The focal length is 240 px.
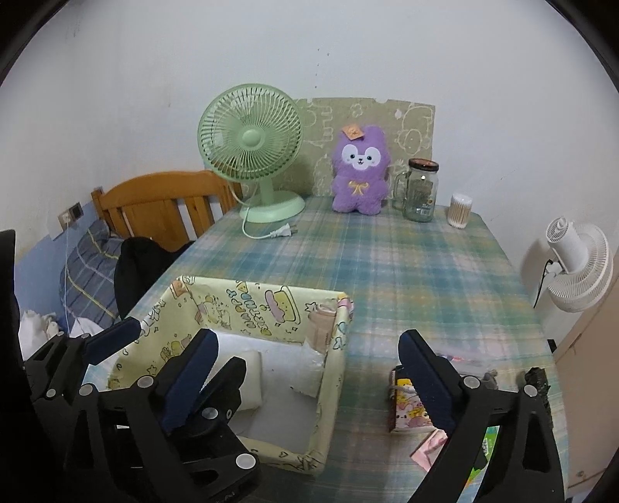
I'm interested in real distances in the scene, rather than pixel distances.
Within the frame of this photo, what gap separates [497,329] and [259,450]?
1.122 ft

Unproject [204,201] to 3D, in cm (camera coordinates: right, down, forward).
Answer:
(-35.2, -22.1, 74.3)

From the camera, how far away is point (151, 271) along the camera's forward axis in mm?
737

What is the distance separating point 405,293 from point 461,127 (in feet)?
1.562

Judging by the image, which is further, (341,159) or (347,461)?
(341,159)

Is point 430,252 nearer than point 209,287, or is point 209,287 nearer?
point 209,287

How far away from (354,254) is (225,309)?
256 millimetres

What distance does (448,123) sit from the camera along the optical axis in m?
0.444

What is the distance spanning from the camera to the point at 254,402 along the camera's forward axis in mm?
204

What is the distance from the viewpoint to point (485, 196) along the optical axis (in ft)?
1.711

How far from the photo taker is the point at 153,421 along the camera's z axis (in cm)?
4.8

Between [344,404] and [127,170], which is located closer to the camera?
[344,404]

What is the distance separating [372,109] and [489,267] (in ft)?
1.479

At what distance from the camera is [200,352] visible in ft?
0.301

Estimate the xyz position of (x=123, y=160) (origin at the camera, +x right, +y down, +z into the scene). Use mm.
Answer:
(-787, -452, 718)

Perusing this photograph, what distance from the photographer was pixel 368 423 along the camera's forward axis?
0.199m

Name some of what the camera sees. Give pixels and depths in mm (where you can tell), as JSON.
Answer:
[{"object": "black cloth", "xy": [539, 382]}, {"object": "rolled pink-and-white sock", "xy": [430, 449], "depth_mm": 158}, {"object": "purple plush", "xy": [361, 170], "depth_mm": 500}, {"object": "green fan", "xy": [255, 151], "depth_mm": 417}, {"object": "yellow cartoon-print fabric box", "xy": [247, 305], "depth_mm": 246}, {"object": "folded cream cloth", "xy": [249, 380]}]

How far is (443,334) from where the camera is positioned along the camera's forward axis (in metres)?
0.273
